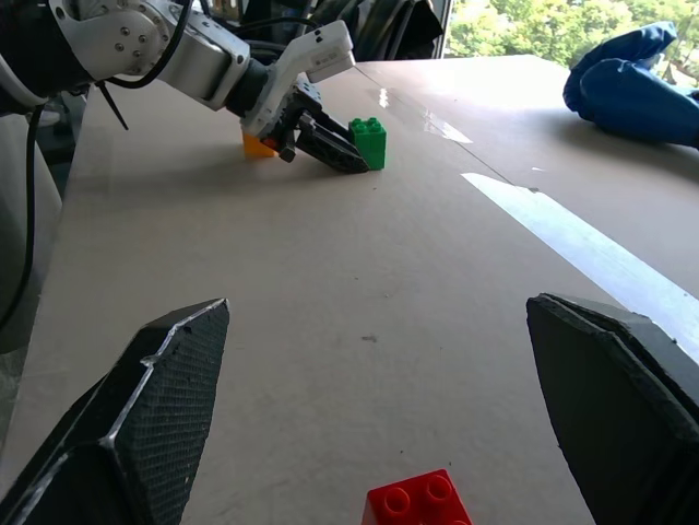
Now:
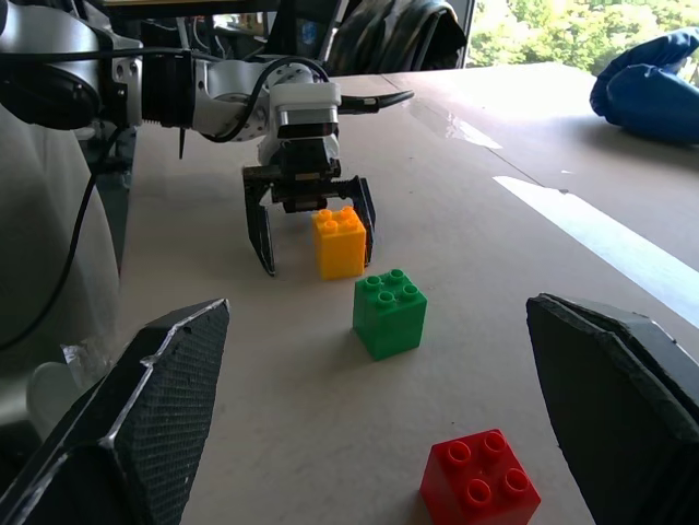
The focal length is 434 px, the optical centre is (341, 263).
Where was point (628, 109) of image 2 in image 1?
[601, 105]
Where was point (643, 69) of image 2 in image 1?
[617, 64]
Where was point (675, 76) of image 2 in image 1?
[648, 71]
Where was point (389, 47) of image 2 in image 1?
[363, 35]
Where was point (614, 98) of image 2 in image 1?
[587, 93]
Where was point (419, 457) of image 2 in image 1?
[361, 493]
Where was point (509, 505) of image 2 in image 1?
out of view
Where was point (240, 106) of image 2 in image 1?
moved
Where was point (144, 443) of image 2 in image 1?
on the gripper
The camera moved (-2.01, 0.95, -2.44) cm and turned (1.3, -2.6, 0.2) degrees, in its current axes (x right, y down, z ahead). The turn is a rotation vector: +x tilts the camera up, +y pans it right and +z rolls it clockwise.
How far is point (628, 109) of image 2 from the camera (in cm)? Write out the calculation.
Match in image 1: (601, 105)
Lens distortion: small
Corrected for the turn = (601, 105) rotated by (-1.3, 2.6, -0.2) degrees = (626, 111)
Shift in x = 626 − 628 = -2 px, too small to triangulate
Depth by eye ≈ 52.3 cm
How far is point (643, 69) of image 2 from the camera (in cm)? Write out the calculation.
Match in image 1: (617, 64)
Lens distortion: too large to triangulate
Depth by eye ≈ 50.1 cm
